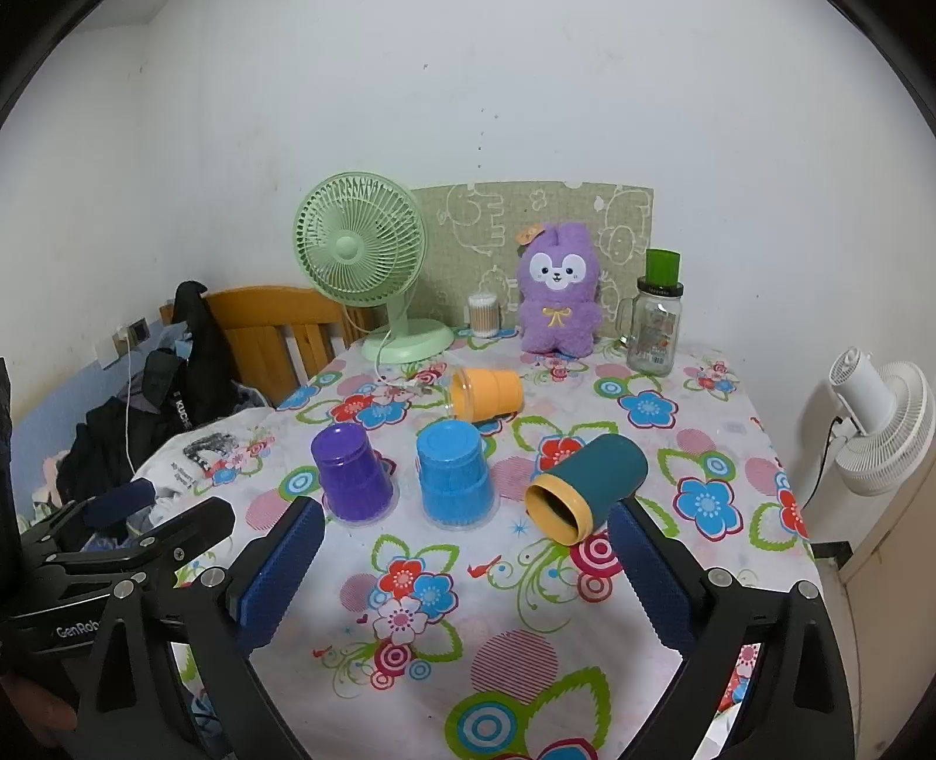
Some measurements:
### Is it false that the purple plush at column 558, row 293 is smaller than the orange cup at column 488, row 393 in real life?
yes

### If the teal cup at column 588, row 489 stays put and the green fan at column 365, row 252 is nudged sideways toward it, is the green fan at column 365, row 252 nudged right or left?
right

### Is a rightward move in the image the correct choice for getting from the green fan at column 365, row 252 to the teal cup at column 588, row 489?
yes

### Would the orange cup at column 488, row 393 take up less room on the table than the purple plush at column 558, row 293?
yes

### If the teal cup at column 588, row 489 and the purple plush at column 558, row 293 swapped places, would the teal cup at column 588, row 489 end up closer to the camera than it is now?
no

